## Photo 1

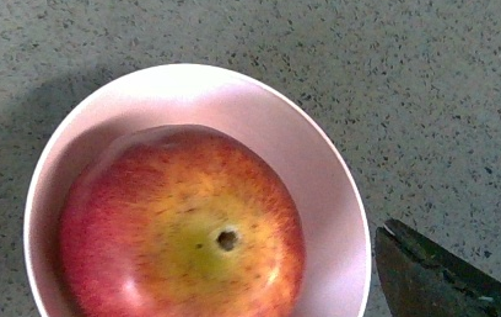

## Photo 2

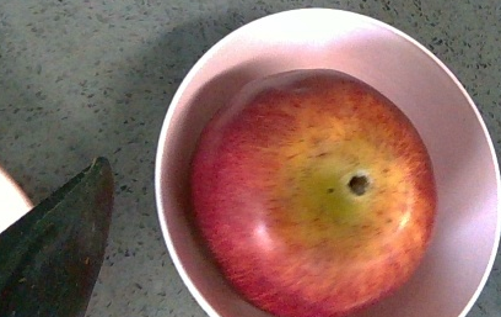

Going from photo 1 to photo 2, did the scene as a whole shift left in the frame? No.
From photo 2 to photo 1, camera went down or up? Up.
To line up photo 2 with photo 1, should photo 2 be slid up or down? Down.
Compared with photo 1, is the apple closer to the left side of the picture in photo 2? No.
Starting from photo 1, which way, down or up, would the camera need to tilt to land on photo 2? Down.
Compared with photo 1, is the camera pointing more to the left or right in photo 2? Left.
